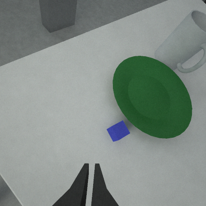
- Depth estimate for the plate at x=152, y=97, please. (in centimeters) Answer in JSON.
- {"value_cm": 27.5}
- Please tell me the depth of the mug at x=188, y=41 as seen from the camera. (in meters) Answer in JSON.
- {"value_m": 0.261}
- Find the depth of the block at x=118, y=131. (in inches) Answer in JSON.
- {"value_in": 7.9}
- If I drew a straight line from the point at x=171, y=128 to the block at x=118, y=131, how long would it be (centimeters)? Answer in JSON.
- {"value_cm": 11.6}
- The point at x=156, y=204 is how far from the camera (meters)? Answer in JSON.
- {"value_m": 0.199}
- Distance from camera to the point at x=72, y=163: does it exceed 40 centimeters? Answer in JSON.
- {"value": false}
